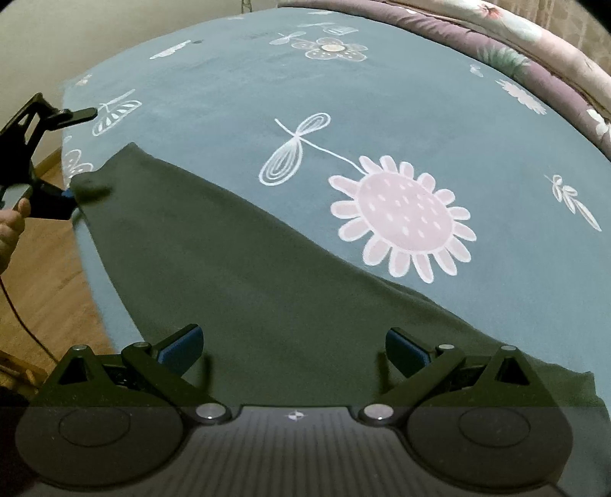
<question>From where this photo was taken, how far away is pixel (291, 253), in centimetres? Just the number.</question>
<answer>21</answer>
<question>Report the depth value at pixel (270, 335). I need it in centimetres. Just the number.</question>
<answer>18</answer>
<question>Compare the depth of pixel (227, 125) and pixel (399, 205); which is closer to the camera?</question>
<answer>pixel (399, 205)</answer>
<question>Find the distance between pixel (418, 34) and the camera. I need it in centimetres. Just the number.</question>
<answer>64</answer>
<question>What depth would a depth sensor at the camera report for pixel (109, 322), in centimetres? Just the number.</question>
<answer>20</answer>
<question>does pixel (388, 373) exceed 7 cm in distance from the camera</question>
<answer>yes</answer>
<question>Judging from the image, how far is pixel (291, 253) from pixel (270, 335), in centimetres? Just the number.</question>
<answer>6</answer>
